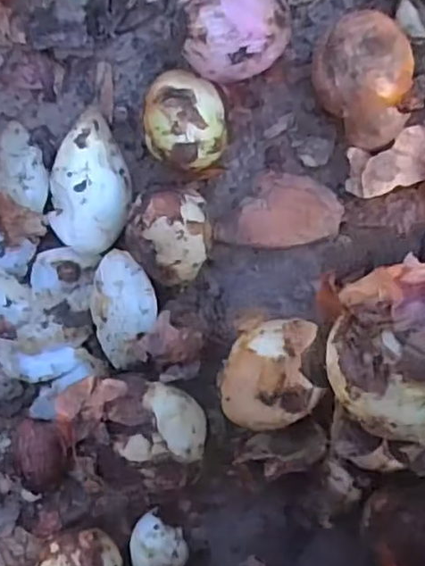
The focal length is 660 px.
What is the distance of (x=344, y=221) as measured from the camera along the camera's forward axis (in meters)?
0.416

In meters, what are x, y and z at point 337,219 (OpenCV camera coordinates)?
(0.077, -0.038, 0.414)

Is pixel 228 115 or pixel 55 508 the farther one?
pixel 55 508

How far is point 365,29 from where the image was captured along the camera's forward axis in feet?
1.213

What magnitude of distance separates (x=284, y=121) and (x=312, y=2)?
71 millimetres

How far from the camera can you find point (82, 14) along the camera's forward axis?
0.437 m

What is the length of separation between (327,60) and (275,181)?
7.6cm

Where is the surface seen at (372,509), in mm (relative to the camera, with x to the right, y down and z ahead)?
(96, 135, 385)

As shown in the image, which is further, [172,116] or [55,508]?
[55,508]

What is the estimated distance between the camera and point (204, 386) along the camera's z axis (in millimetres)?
426

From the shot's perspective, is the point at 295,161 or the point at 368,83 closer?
the point at 368,83

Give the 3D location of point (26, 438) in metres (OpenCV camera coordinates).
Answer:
(-0.124, 0.103, 0.425)

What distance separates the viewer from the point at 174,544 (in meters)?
0.414

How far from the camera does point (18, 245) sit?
436mm

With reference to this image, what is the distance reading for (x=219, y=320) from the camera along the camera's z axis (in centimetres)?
43.2

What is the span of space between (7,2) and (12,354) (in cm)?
22.3

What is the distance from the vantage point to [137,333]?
1.378 feet

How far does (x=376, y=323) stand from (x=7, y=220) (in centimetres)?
26.8

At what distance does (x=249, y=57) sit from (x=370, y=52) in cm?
6.3

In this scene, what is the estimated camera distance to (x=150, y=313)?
0.417 metres
